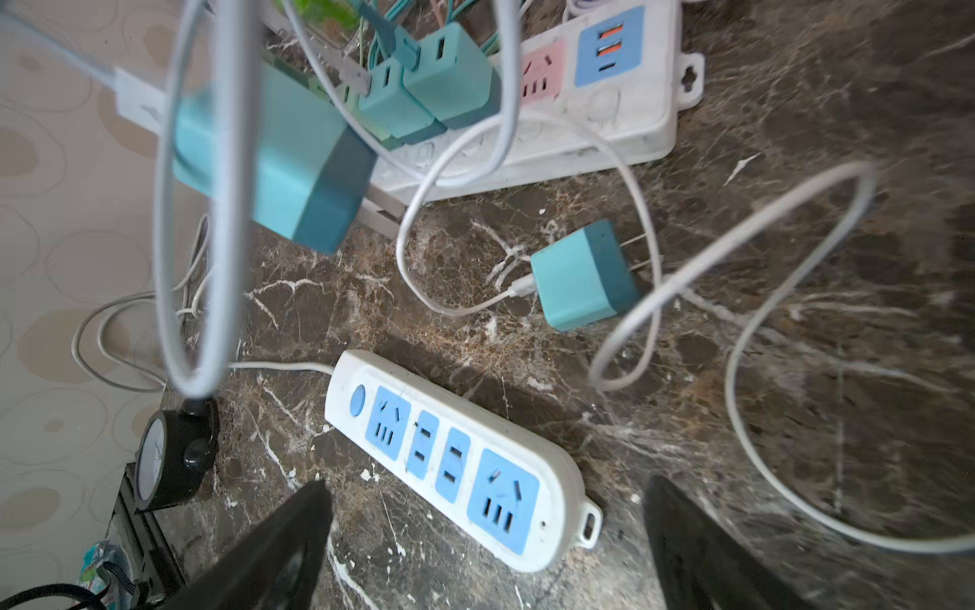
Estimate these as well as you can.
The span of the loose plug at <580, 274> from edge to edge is 4.2 centimetres.
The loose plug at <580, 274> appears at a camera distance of 15.7 centimetres.
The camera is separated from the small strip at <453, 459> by 18.5 centimetres.
